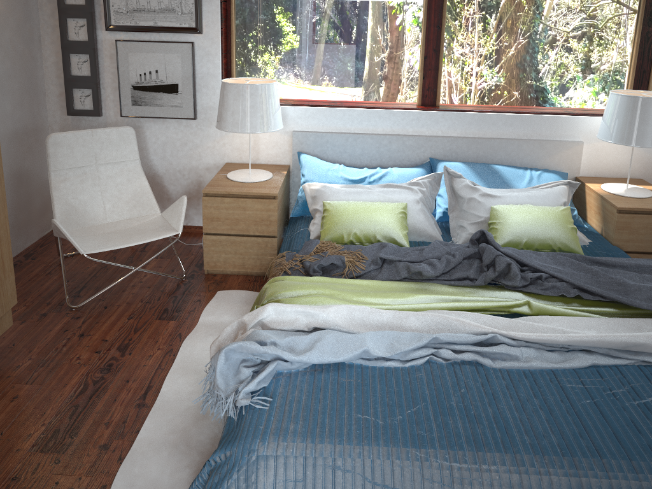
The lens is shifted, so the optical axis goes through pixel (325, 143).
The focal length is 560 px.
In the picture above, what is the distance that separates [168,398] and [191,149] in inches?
73.0

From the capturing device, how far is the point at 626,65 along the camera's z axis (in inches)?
142

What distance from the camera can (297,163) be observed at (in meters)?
3.67

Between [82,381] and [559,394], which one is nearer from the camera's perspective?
[559,394]

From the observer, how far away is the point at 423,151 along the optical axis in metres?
3.61

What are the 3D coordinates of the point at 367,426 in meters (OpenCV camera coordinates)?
(0.12, 0.84, 1.65)

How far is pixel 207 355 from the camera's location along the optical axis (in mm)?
2446

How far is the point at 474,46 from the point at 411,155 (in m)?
0.83

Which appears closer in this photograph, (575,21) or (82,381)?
(82,381)

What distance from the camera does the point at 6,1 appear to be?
3.23 metres

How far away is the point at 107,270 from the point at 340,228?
4.70ft

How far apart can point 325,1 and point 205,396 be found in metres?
2.48

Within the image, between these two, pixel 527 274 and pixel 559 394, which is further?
pixel 527 274

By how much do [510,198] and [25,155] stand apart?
9.64 feet

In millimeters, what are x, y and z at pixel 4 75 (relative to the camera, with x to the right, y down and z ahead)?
(-1874, -398, 3242)

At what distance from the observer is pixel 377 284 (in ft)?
7.79

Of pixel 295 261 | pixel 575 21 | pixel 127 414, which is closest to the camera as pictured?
pixel 127 414

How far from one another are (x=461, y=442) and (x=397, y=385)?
0.29 meters

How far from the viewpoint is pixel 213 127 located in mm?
3684

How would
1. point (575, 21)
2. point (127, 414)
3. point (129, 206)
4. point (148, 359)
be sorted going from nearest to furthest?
1. point (127, 414)
2. point (148, 359)
3. point (129, 206)
4. point (575, 21)

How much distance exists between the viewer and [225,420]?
1.91m

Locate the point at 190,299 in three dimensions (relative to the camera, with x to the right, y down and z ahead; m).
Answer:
(-0.72, 0.83, 2.95)

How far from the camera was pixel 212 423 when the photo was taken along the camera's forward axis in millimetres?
2025
